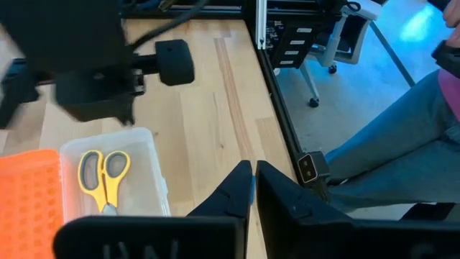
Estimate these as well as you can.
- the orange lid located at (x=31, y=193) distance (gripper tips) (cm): 38.3
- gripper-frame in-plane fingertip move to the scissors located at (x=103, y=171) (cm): 21.3 left; 12.6 down
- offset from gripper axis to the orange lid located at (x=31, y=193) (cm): 30.3 left; 14.2 down
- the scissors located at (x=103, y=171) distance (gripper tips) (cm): 33.3
